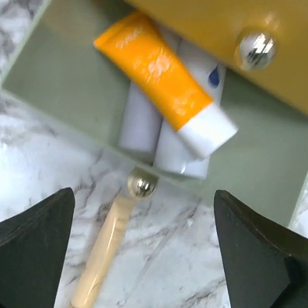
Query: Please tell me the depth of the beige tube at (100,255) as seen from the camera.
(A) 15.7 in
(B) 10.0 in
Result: B
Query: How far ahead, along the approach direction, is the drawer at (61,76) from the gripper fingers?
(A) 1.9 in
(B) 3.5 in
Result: B
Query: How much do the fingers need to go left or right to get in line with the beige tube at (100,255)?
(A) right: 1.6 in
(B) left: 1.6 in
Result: B
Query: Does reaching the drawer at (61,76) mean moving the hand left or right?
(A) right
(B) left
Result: B
